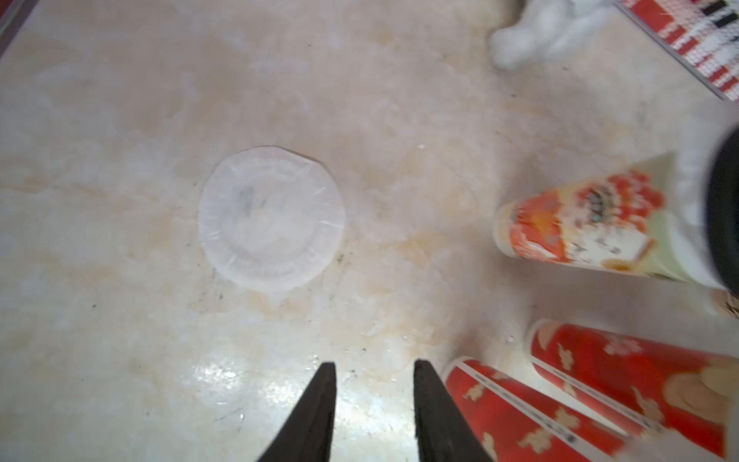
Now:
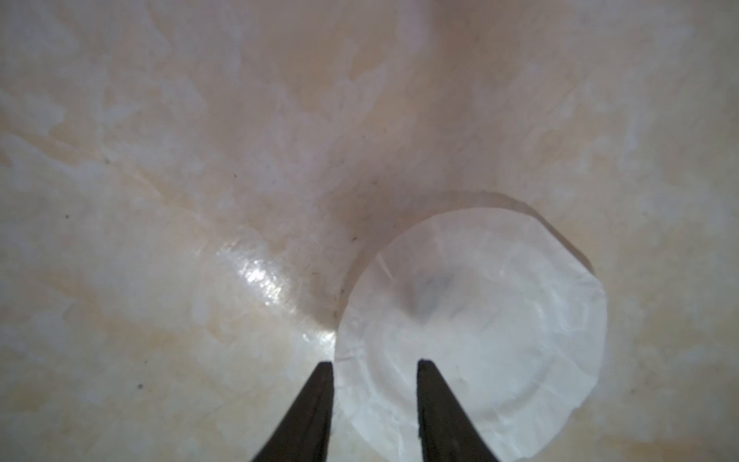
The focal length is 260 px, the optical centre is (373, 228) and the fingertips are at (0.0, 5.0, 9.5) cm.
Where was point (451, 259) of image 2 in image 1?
[246, 178]
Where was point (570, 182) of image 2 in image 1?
[289, 130]
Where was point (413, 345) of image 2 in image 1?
[247, 227]
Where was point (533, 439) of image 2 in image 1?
[329, 252]
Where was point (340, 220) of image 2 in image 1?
[183, 177]
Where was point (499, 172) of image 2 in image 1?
[252, 134]
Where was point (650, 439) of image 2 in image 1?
[406, 238]
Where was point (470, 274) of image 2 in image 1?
[260, 182]
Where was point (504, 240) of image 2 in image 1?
[266, 159]
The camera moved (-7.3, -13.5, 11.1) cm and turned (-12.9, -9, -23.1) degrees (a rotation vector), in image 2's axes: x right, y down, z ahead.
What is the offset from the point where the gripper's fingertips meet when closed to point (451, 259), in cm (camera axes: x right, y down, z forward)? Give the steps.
Same point in image 1: (246, 178)
Lens distortion: small
Corrected for the turn = (246, 178) rotated by (12.9, 9, 23.1) degrees = (325, 79)
Shift in y = 79 − 259 = -180 px
Pixels from centre = 79 − 228 = -149 px
Depth = (focal length × move down − pixels from centre × move ahead) ÷ shift = (260 × (-13.5) − (-149) × 11.1) ÷ (-180) = (-3510 − (-1653.9)) ÷ (-180) = -1856.1 ÷ (-180) = 10.3 cm
Right of the camera = (x − centre x) × depth ÷ focal length = (451 − 373) × 10.3 ÷ 260 = 3.1 cm
Down from the camera = (y − centre y) × depth ÷ focal length = (259 − 228) × 10.3 ÷ 260 = 1.2 cm
From the fingertips = (right, down, depth) − fingertips = (3.1, 1.2, 10.3) − (0.0, 5.0, 9.5) = (3.1, -3.8, 0.8) cm
Would the fingertips close on that exact spot? no
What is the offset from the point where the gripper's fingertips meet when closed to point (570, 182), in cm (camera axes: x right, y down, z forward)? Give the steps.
Same point in image 1: (289, 130)
Lens distortion: small
Corrected for the turn = (289, 130) rotated by (12.9, 9, 23.1) degrees = (385, 40)
Shift in x = 385 − 570 = -185 px
Pixels from centre = 385 − 373 = 12 px
Depth = (focal length × move right − pixels from centre × move ahead) ÷ shift = (260 × (-7.3) − 12 × 11.1) ÷ (-185) = (-1898 − 133.2) ÷ (-185) = -2031.2 ÷ (-185) = 11.0 cm
Right of the camera ≈ 8.3 cm
Down from the camera ≈ -1.8 cm
From the fingertips = (right, down, depth) − fingertips = (8.3, -1.8, 11.0) − (0.0, 5.0, 9.5) = (8.3, -6.8, 1.5) cm
Would the fingertips close on that exact spot? no
